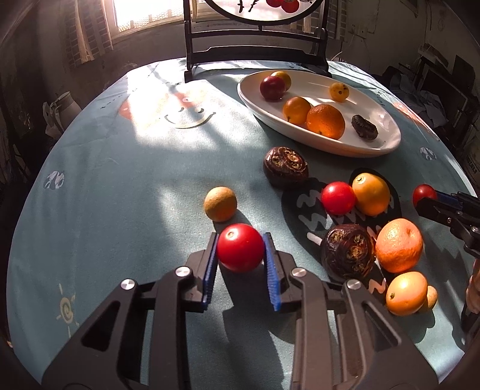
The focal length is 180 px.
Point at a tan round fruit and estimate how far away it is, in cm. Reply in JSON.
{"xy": [219, 204], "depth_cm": 13.3}
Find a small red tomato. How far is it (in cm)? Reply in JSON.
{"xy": [240, 247], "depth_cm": 10.1}
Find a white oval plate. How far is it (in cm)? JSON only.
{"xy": [387, 140], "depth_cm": 19.6}
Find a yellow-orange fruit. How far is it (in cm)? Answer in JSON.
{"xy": [371, 193], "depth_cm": 12.8}
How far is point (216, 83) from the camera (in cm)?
30.0
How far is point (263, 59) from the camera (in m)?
0.380
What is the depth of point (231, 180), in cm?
16.8
